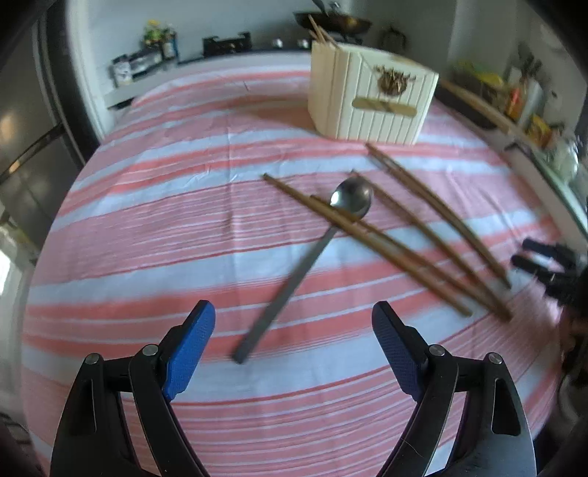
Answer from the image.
Can you tell how far point (403, 95) is from the camera (centimetres)? Answer: Point (403, 95) sits 21.6 cm from the camera.
Can you tell how far point (230, 421) is from the camera (centimetres)? Answer: Point (230, 421) sits 10.2 cm from the camera.
Can you tell how far point (162, 236) is from the camera (centimetres)? Answer: Point (162, 236) sits 17.9 cm from the camera.
Can you tell how far point (170, 345) is from the camera (centimetres)? Answer: Point (170, 345) sits 7.2 cm from the camera.
Can you tell how far point (264, 256) is from the camera (centimetres)? Answer: Point (264, 256) sits 17.2 cm from the camera.
Can you tell how far point (423, 222) is from the camera (centimetres)? Answer: Point (423, 222) sits 19.7 cm from the camera.
